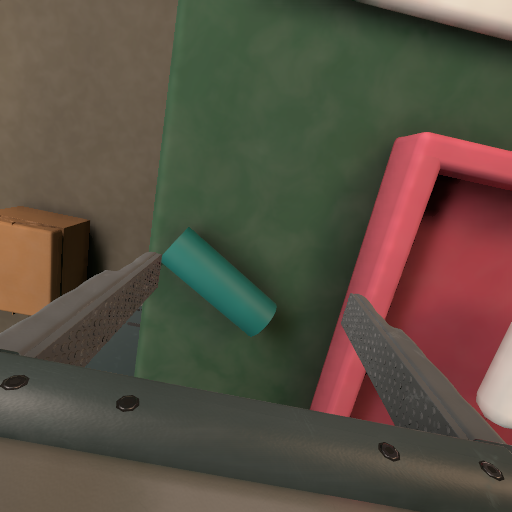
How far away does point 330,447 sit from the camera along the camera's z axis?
0.07 metres

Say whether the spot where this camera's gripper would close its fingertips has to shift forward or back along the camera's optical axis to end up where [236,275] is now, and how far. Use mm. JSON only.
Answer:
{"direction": "forward", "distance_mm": 116}

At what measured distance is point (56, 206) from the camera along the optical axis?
105.3 cm

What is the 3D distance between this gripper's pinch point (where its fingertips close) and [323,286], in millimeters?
176

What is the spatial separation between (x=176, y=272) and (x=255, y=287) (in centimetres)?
8.6

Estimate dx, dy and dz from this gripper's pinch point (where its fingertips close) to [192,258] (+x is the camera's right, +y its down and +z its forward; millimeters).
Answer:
(-62, -20, 97)

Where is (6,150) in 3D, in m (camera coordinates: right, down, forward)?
(-0.826, -0.349, 1.003)

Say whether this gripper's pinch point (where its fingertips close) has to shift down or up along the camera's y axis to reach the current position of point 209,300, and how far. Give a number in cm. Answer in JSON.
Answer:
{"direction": "down", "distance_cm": 2.4}

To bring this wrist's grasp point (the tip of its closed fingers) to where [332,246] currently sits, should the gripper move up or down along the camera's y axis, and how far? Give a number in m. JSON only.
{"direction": "up", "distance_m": 0.034}

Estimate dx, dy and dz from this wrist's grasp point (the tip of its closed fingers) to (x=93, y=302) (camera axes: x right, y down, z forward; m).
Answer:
(-0.065, -0.004, -0.083)

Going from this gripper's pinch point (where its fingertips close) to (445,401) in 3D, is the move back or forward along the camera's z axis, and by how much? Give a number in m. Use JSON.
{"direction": "back", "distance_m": 0.099}

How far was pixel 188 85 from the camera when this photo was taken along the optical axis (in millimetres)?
303

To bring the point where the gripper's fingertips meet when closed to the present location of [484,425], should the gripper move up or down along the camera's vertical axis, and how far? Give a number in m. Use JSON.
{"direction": "down", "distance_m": 0.033}

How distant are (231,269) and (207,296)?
38mm

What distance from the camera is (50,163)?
3.325 feet

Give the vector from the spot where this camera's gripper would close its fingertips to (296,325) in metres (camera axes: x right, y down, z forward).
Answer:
(0.052, 0.063, 0.169)

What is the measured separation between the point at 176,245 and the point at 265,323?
12.4 cm

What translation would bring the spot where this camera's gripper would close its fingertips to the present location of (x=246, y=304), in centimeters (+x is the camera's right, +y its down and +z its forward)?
(-0.8, 2.8, 11.1)

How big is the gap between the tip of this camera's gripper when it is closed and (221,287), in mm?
111

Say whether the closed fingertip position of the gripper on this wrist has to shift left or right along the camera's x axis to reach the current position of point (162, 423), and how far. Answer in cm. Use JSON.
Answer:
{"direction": "left", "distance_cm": 1.8}
